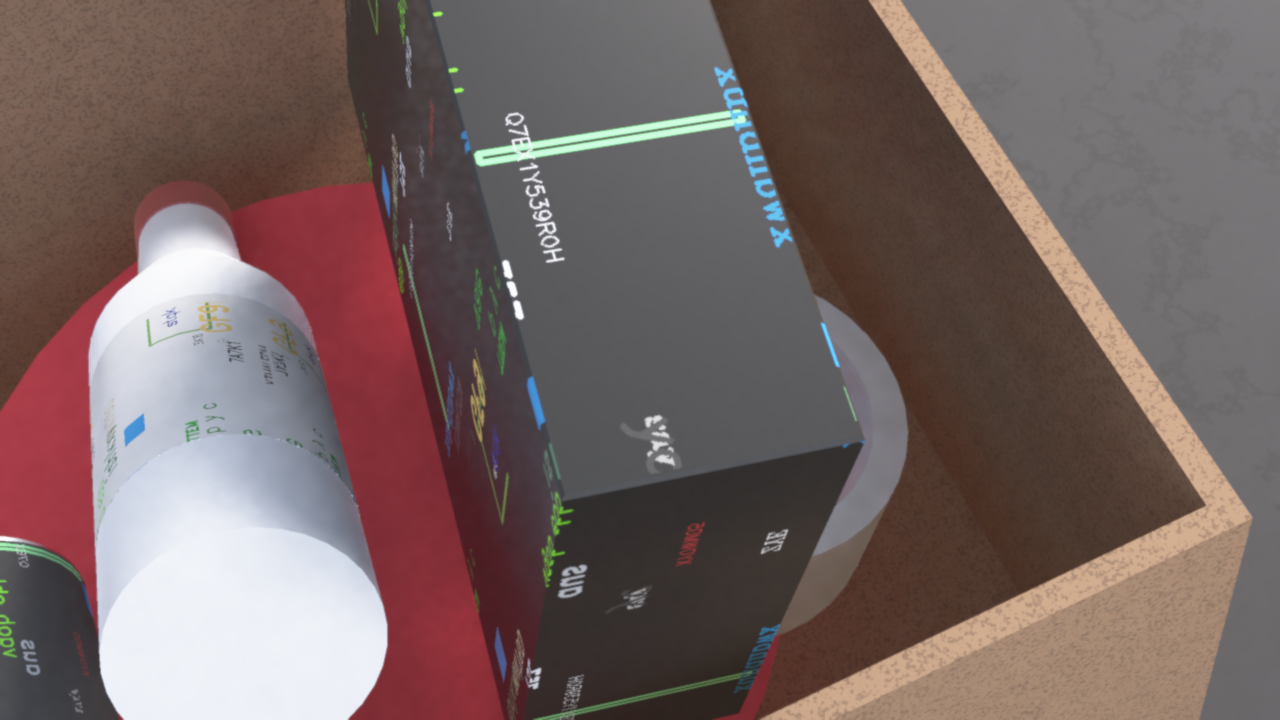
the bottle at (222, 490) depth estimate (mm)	422
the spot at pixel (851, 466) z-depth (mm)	374
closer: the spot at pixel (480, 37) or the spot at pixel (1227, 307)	spot at pixel (480, 37)
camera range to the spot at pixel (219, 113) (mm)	631
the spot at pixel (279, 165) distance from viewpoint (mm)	662
